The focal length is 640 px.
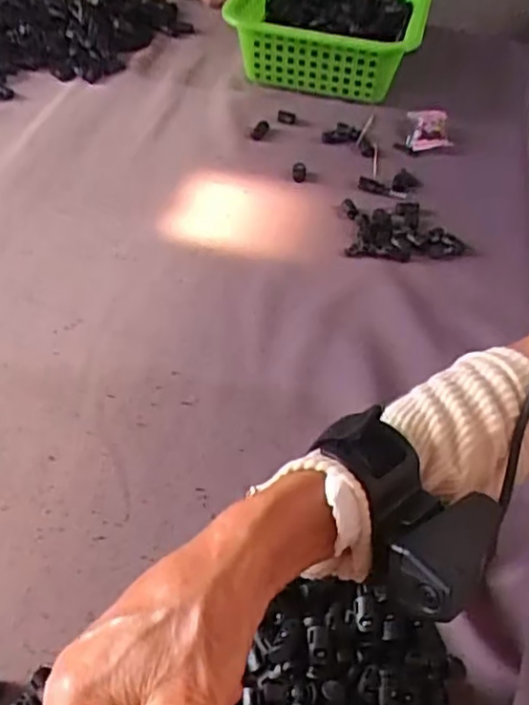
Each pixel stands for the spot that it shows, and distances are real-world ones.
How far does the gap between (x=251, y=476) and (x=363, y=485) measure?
0.583 feet

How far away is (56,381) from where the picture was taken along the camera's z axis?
477mm

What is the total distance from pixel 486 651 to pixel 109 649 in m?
0.22

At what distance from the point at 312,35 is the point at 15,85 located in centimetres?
33.9

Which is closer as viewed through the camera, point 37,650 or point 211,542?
point 211,542

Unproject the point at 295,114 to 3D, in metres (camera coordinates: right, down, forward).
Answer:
(0.035, -0.262, 0.741)

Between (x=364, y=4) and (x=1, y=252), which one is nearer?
(x=1, y=252)

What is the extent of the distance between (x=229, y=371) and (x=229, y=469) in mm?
90

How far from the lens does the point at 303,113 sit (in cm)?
75.6

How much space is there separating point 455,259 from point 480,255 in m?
0.03

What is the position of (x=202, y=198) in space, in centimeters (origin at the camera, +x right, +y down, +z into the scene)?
(-6.0, -14.8, 64.4)

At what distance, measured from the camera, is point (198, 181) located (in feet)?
2.18

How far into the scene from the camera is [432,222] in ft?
2.06

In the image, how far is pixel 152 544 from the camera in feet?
1.29

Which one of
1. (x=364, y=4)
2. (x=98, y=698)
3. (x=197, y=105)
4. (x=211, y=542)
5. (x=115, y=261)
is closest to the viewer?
(x=98, y=698)

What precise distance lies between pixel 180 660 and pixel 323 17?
0.84m

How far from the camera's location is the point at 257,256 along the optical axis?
23.77 inches

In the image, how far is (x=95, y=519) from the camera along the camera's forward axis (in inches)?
15.84

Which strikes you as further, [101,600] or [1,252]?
[1,252]

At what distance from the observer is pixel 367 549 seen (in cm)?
27.0

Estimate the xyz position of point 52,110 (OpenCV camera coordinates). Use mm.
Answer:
(-231, -261, 729)

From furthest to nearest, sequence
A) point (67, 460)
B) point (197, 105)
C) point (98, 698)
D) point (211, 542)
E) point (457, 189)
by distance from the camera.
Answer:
point (197, 105) → point (457, 189) → point (67, 460) → point (211, 542) → point (98, 698)

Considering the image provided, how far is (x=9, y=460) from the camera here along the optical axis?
42.8cm
